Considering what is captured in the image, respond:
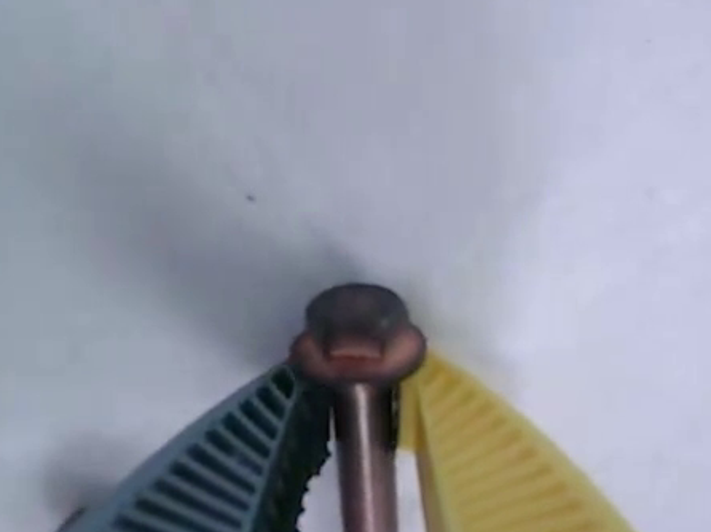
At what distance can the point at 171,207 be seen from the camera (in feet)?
0.368

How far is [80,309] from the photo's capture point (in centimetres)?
11.6

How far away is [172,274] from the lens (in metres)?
0.115

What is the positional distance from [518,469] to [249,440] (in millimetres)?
37

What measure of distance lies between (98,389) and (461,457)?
0.061 metres

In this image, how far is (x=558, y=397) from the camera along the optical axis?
0.127 m

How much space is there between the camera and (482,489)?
0.094 metres

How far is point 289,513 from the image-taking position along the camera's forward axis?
9.7 centimetres

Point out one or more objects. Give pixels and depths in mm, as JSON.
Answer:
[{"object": "white table", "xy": [611, 94], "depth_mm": 111}, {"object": "copper bolt", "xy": [357, 335], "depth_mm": 108}]

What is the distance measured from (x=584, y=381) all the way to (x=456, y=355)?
23 millimetres

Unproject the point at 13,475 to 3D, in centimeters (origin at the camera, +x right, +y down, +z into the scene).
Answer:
(-5.8, 3.5, 12.5)

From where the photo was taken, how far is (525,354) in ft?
0.406

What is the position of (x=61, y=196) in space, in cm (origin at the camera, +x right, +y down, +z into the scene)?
(-4.5, -1.1, 11.0)

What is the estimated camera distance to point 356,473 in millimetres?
116

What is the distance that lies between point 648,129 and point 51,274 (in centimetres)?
9.7
